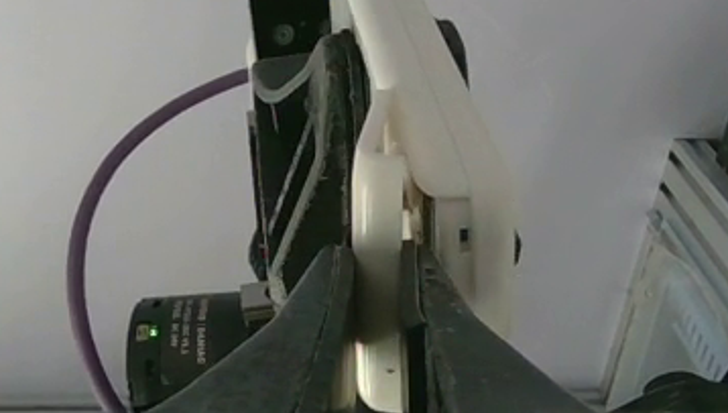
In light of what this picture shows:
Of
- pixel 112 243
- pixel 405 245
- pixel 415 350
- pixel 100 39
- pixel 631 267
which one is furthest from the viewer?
pixel 631 267

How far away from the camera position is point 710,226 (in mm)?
662

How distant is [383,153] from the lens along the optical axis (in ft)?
0.470

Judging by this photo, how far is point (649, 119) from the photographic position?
2.330 ft

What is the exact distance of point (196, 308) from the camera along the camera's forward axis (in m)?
0.337

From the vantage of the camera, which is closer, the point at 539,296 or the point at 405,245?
the point at 405,245

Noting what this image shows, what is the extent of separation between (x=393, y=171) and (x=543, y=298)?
697 mm

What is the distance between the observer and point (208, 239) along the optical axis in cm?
73.8

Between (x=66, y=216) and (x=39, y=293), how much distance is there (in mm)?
86

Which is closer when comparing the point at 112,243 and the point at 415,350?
the point at 415,350

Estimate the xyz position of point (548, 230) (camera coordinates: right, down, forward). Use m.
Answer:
(0.161, 0.021, 0.768)

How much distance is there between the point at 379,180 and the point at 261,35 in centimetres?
20.6

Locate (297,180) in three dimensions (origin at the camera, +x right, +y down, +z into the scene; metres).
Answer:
(-0.018, -0.007, 0.240)

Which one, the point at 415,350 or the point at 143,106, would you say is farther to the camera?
the point at 143,106

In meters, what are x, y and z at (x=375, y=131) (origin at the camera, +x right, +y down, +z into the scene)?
(0.002, -0.013, 0.147)

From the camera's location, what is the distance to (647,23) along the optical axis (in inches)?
26.06

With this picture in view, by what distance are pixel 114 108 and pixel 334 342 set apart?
596mm

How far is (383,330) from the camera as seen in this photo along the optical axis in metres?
0.141

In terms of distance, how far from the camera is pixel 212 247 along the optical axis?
74.4cm

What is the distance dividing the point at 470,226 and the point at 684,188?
617 millimetres

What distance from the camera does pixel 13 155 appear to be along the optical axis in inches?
26.79

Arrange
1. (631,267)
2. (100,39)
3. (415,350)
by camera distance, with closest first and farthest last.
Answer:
(415,350)
(100,39)
(631,267)
